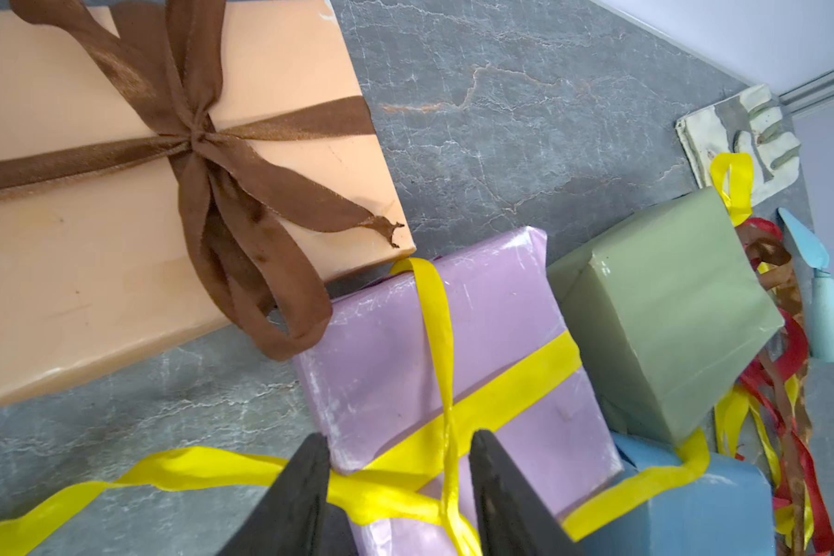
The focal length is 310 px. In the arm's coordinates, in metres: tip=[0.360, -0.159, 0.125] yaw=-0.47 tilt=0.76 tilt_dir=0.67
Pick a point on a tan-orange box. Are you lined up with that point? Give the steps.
Tan-orange box: pixel (89, 241)
Spot straight below the gripper: (366, 428)
Offset right in the picture: about -0.100 m
Offset up in the picture: about 0.065 m
Picture right, in the arm's axes = (cos(yaw), sin(yaw)) = (cos(-0.47), sin(-0.47)) = (0.892, -0.453)
Picture up, in the arm's axes = (-sin(yaw), cos(yaw)) = (0.453, 0.892)
Move = offset right * picture right + offset up * picture up = -0.100 * (0.892, -0.453) + 0.065 * (0.453, 0.892) = (-0.060, 0.103) m
New position = tip + move = (0.360, -0.159) + (-0.060, 0.103) = (0.300, -0.056) m
Length of the move = sqrt((-0.060)^2 + 0.103^2) = 0.119 m
Lined up (within 0.02 m)? 0.119 >= 0.02, so no
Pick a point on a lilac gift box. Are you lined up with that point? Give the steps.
Lilac gift box: pixel (498, 308)
Spot straight below the gripper: (366, 428)
Offset right in the picture: about 0.065 m
Offset up in the picture: about 0.046 m
Picture right, in the arm's axes = (cos(yaw), sin(yaw)) = (cos(-0.47), sin(-0.47)) = (0.892, -0.453)
Picture up, in the arm's axes = (-sin(yaw), cos(yaw)) = (0.453, 0.892)
Move = offset right * picture right + offset up * picture up = 0.065 * (0.892, -0.453) + 0.046 * (0.453, 0.892) = (0.079, 0.012) m
New position = tip + move = (0.360, -0.159) + (0.079, 0.012) = (0.439, -0.147) m
Length of the move = sqrt(0.079^2 + 0.012^2) = 0.080 m
Lined up (within 0.02 m)? 0.080 >= 0.02, so no
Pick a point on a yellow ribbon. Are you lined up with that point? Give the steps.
Yellow ribbon: pixel (445, 336)
Spot straight below the gripper: (366, 428)
Offset right in the picture: about 0.032 m
Offset up in the picture: about 0.033 m
Picture right, in the arm's axes = (cos(yaw), sin(yaw)) = (cos(-0.47), sin(-0.47)) = (0.892, -0.453)
Picture up, in the arm's axes = (-sin(yaw), cos(yaw)) = (0.453, 0.892)
Move = offset right * picture right + offset up * picture up = 0.032 * (0.892, -0.453) + 0.033 * (0.453, 0.892) = (0.043, 0.015) m
New position = tip + move = (0.360, -0.159) + (0.043, 0.015) = (0.403, -0.144) m
Length of the move = sqrt(0.043^2 + 0.015^2) = 0.046 m
Lined up (within 0.02 m)? 0.046 >= 0.02, so no
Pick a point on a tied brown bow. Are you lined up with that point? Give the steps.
Tied brown bow: pixel (214, 159)
Spot straight below the gripper: (366, 428)
Offset right in the picture: about -0.062 m
Offset up in the picture: about 0.095 m
Picture right, in the arm's axes = (cos(yaw), sin(yaw)) = (cos(-0.47), sin(-0.47)) = (0.892, -0.453)
Picture up, in the arm's axes = (-sin(yaw), cos(yaw)) = (0.453, 0.892)
Move = offset right * picture right + offset up * picture up = -0.062 * (0.892, -0.453) + 0.095 * (0.453, 0.892) = (-0.012, 0.113) m
New position = tip + move = (0.360, -0.159) + (-0.012, 0.113) = (0.348, -0.046) m
Length of the move = sqrt((-0.012)^2 + 0.113^2) = 0.114 m
Lined up (within 0.02 m)? 0.114 >= 0.02, so no
